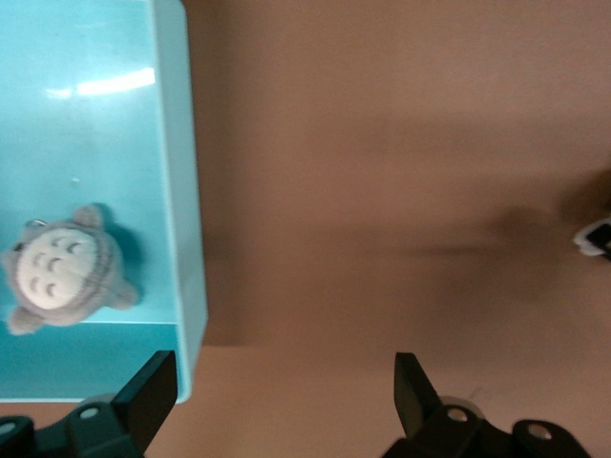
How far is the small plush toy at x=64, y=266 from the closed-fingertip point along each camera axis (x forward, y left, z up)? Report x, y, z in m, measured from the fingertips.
0.133, 0.188, 0.035

